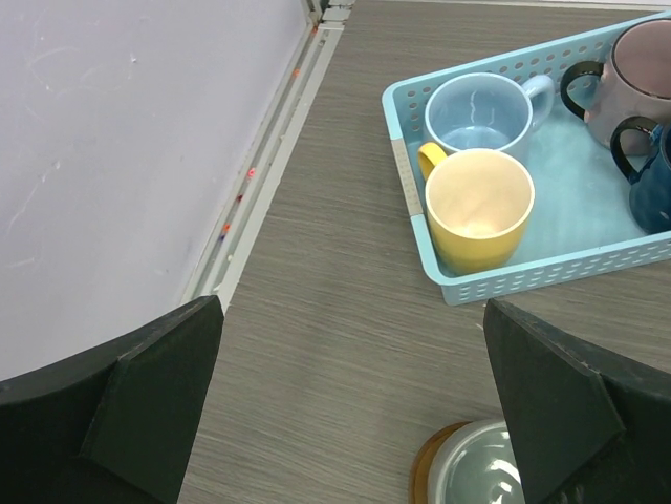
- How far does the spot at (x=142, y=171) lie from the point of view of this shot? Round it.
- 44 cm.
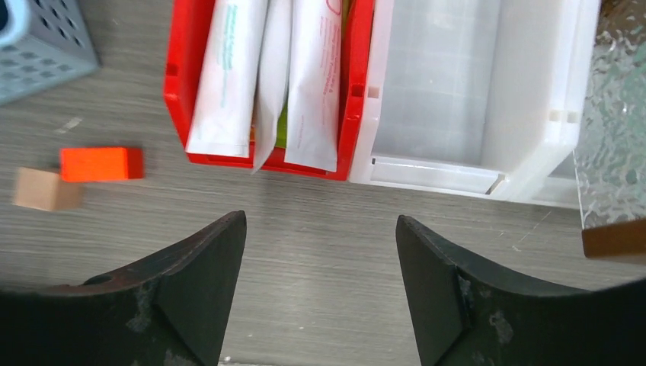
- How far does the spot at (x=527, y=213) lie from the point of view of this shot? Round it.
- 28 cm.
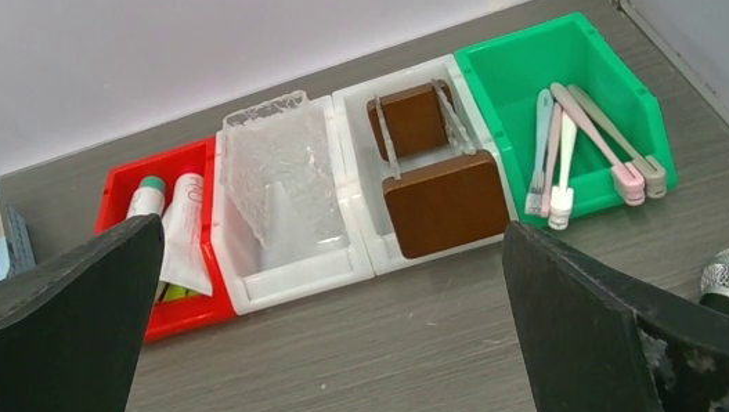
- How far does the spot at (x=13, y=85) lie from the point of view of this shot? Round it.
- 73 cm.
